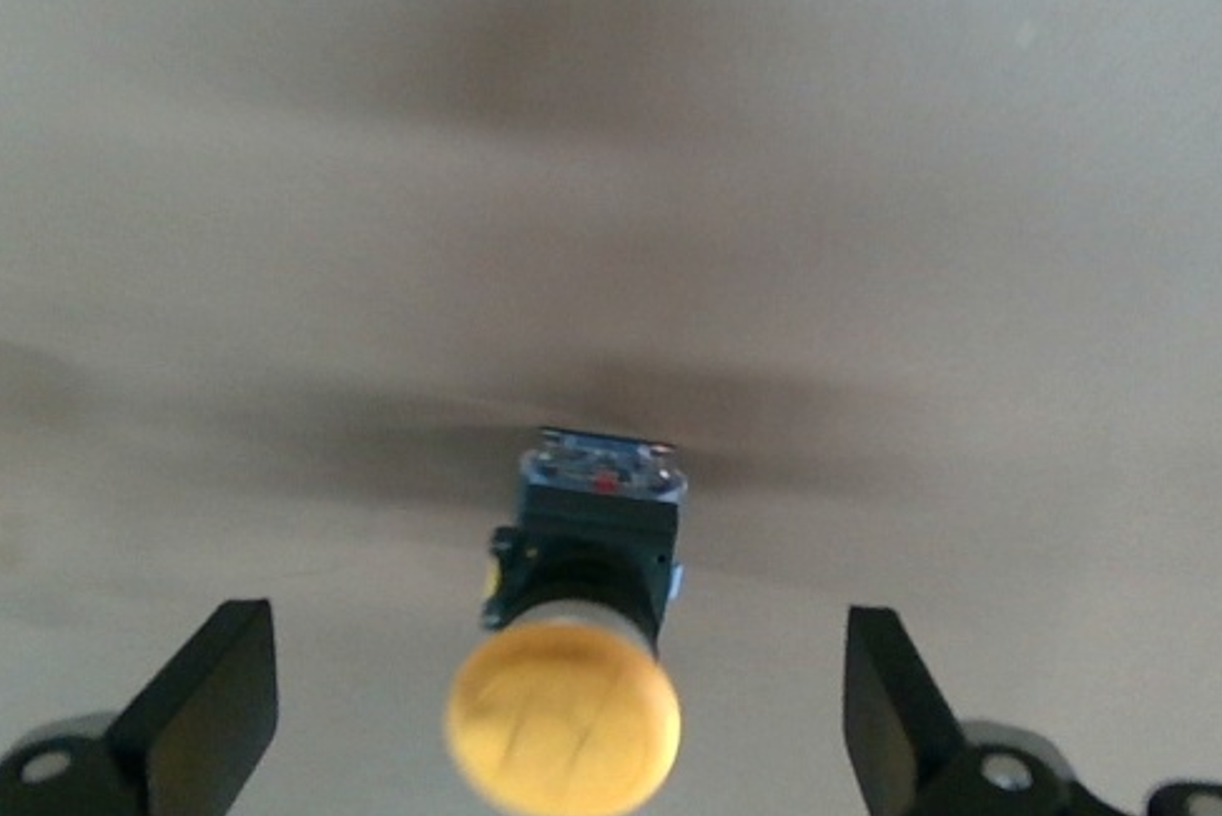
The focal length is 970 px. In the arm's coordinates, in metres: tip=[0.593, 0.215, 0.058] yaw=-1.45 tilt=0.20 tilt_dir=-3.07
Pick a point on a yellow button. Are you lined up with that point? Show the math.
Yellow button: at (563, 724)
Where the gripper would land: (569, 631)
Offset right in the picture ≈ -0.001 m
Offset up in the picture ≈ -0.008 m
Picture right, in the arm's axes = (cos(yaw), sin(yaw)) = (cos(-1.45), sin(-1.45)) = (0.121, -0.993)
Picture up, in the arm's axes = (-sin(yaw), cos(yaw)) = (0.993, 0.121)
Move = offset right * picture right + offset up * picture up = -0.001 * (0.121, -0.993) + (-0.008) * (0.993, 0.121) = (-0.008, 0.000) m
Goal = tip + move = (0.593, 0.215) + (-0.008, 0.000) = (0.585, 0.215) m
Distance to move = sqrt((-0.008)^2 + 0.000^2) = 0.008 m
Lined up (within 0.02 m)? 0.008 < 0.02, so yes
